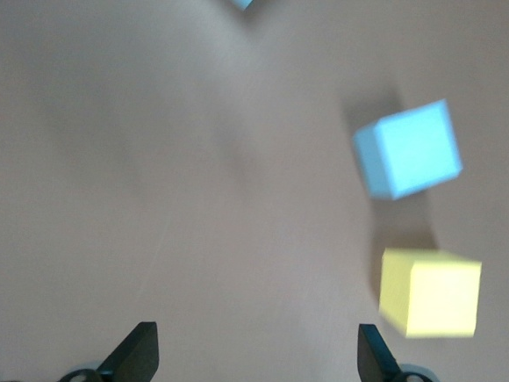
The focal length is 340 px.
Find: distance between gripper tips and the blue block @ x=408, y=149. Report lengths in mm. 197mm
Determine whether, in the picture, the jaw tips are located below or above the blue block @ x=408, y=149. below
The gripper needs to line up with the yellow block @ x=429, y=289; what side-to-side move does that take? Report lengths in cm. 13.6cm to the right
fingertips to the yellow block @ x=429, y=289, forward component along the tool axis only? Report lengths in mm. 120mm
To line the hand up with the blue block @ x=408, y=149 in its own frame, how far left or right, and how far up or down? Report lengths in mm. 115mm to the right, 105mm up
